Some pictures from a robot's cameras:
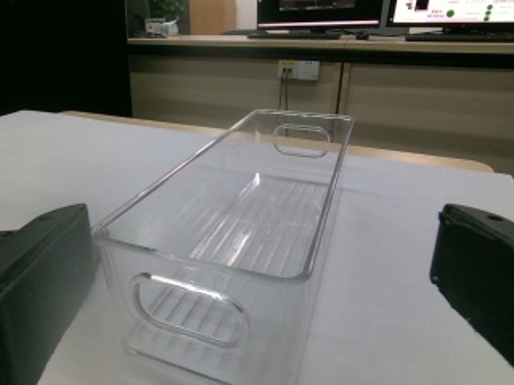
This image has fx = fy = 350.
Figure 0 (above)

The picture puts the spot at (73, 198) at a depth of 0.33 m.
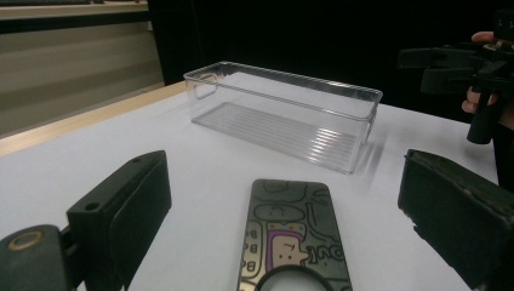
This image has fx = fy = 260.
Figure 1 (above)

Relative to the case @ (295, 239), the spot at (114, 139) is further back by 0.15 m.
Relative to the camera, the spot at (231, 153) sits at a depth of 0.34 m.
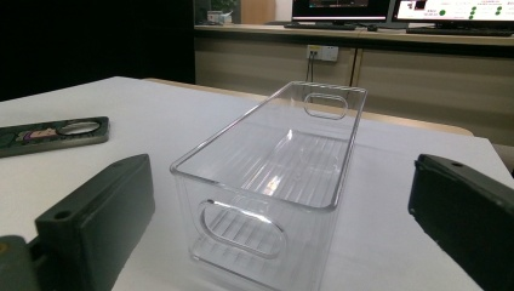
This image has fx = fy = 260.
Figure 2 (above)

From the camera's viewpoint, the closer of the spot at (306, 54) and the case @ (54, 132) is the case @ (54, 132).
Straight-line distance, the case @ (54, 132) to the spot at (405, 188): 0.43 m.
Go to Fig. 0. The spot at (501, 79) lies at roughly 1.32 m from the camera.
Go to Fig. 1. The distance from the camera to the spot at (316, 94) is 0.38 m.
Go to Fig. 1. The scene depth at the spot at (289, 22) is 1.03 m.
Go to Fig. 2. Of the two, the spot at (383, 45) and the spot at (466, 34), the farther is the spot at (466, 34).
